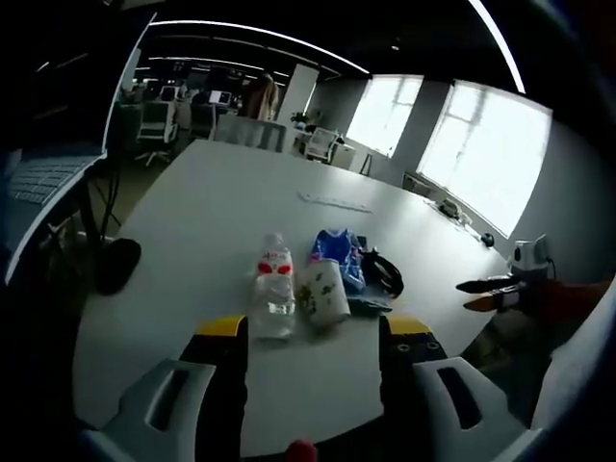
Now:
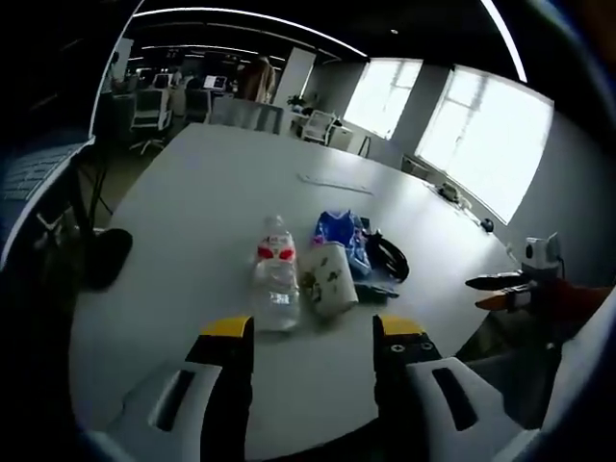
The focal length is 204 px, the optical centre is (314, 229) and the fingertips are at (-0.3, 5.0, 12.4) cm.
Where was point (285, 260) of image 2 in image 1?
[283, 274]
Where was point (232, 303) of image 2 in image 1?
[232, 312]
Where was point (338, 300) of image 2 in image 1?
[332, 312]
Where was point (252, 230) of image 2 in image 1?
[253, 245]
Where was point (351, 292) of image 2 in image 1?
[344, 305]
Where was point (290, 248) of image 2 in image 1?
[288, 264]
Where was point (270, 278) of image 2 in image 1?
[269, 291]
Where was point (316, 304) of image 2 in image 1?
[310, 315]
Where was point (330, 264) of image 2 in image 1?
[324, 279]
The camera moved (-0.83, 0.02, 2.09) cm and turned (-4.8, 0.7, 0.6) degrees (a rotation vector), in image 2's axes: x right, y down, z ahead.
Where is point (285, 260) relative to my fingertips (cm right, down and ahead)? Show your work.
Match in image 1: (283, 274)
Lens distortion: small
Corrected for the turn = (283, 274) rotated by (4.8, -0.7, -0.6) degrees = (281, 257)
Parallax in x = 281 - 285 = -4 px, too small to triangulate
Estimated depth ≈ 23.1 cm
Right of the camera = (x - centre x) × depth / focal length = (285 - 314) × 23.1 / 204 = -3.3 cm
Down from the camera = (y - centre y) × depth / focal length = (260 - 229) × 23.1 / 204 = 3.5 cm
Offset = (right, down, depth) - fingertips = (-3.3, 3.5, 23.1) - (-0.3, 5.0, 12.4) = (-3.0, -1.5, 10.7) cm
Would the fingertips close on that exact spot? no
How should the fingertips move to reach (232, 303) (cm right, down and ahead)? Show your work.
Match in image 1: (232, 312)
Lens distortion: too large to triangulate
Estimated depth ≈ 21.7 cm
Right of the camera ≈ -9.7 cm
Down from the camera ≈ 8.8 cm
Offset = (right, down, depth) - fingertips = (-9.7, 8.8, 21.7) - (-0.3, 5.0, 12.4) = (-9.4, 3.8, 9.3) cm
Would the fingertips close on that exact spot? no
